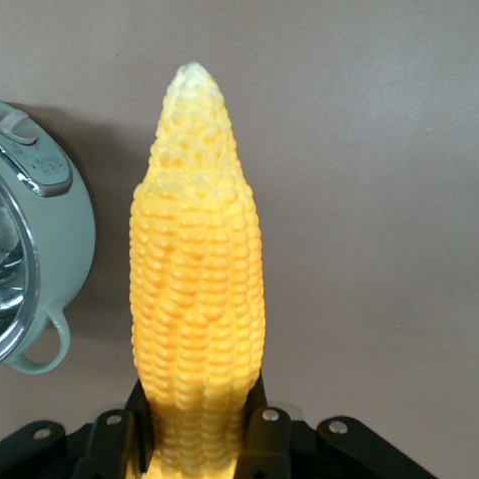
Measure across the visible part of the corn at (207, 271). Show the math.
Actual size ≈ 3.9 cm
Edges: (130, 276), (261, 269)
Size in the image = √((261 − 130)² + (276 − 269)²) = 131 px
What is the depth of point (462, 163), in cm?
38.4
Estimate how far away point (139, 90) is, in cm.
38.3
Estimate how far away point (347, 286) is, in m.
0.431
